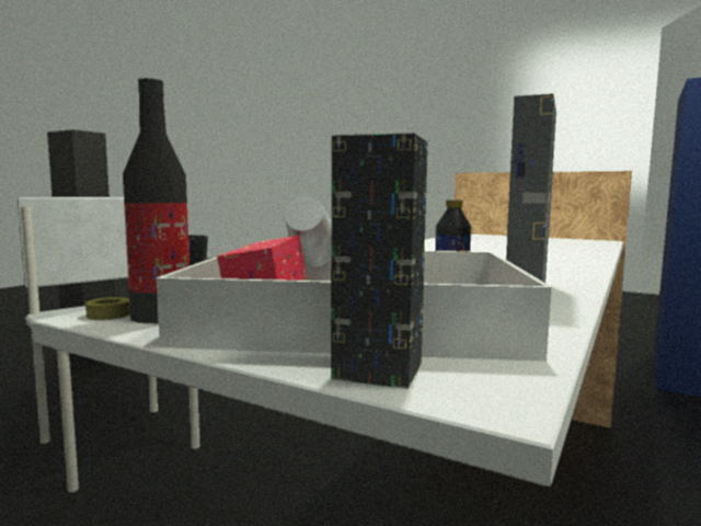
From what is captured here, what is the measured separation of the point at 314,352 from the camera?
0.51m

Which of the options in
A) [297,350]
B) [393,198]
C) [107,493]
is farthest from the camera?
[107,493]

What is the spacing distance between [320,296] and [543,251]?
0.41 meters

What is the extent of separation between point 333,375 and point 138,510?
124.1cm

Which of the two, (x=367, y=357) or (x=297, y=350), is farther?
(x=297, y=350)

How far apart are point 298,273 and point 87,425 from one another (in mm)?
1636

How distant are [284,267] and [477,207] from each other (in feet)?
5.23

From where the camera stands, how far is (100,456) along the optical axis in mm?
1651

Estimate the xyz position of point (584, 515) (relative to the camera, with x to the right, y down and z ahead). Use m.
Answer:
(0.643, 0.694, 1.366)

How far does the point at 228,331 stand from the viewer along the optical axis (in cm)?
51.9

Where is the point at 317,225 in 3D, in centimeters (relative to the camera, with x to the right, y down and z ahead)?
(-4.6, -5.2, 68.8)

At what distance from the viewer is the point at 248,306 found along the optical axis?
1.685ft

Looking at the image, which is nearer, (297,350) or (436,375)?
(436,375)

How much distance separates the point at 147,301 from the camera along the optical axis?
620 mm

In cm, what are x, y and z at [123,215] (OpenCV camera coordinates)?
(-84.1, -17.6, 183.8)

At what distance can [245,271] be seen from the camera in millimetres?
544

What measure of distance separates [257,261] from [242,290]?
0.04 m

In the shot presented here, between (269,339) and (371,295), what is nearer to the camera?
(371,295)

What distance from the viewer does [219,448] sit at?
1706 mm

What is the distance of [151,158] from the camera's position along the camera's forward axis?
604 millimetres

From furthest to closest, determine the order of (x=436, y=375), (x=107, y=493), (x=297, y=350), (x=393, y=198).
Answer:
(x=107, y=493) > (x=297, y=350) > (x=436, y=375) > (x=393, y=198)

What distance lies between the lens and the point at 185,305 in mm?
519

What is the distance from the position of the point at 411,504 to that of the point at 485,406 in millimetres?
1170
